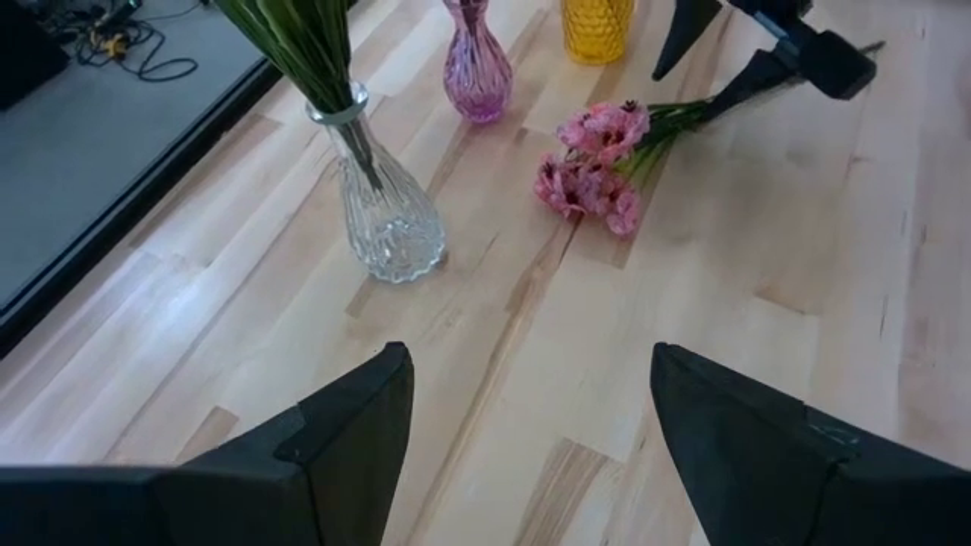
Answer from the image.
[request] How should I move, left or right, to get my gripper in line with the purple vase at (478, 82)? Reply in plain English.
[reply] My answer: left.
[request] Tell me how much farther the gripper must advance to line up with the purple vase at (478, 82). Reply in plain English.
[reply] Around 34.5 centimetres to go.
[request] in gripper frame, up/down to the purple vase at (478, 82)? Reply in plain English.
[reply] Go 6.9 centimetres up.
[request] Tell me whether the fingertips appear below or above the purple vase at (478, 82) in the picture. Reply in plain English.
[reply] In the picture, the fingertips are below the purple vase at (478, 82).
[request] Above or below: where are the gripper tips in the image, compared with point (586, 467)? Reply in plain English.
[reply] The gripper tips appear above point (586, 467) in the image.
